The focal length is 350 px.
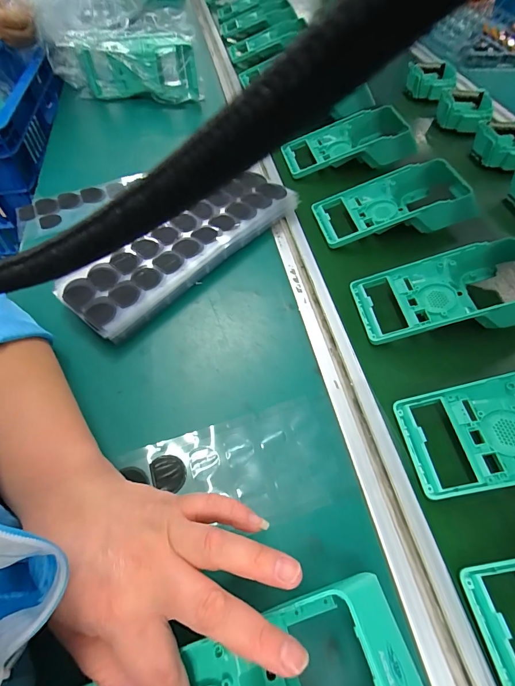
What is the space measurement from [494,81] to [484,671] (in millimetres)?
998

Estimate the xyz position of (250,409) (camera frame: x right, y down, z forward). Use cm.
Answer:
(-0.6, 5.7, 30.3)

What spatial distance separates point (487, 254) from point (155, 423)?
371 millimetres

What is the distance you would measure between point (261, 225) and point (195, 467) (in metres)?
0.284

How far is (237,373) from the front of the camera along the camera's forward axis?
12.74 inches

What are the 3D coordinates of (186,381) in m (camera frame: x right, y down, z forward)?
(-0.064, 0.035, 0.316)

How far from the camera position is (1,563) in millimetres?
145

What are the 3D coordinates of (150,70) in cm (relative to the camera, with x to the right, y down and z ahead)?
(-18.5, -47.2, 61.4)

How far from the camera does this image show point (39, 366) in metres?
0.268

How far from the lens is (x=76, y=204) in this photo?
484 mm

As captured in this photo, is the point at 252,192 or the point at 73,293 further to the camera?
the point at 252,192

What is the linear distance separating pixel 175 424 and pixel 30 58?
0.867 meters

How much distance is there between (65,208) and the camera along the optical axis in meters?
0.472

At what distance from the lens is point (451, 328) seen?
0.350 m

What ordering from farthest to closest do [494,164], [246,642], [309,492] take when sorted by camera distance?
[494,164] → [309,492] → [246,642]

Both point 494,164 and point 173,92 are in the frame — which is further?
point 173,92

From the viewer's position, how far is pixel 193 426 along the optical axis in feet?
0.963

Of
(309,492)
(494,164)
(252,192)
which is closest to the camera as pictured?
(309,492)

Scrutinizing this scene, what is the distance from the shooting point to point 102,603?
0.558 feet

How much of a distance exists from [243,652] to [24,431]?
182mm

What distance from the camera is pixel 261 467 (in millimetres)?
274

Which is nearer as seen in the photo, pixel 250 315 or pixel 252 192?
pixel 250 315

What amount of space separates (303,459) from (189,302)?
0.199 metres
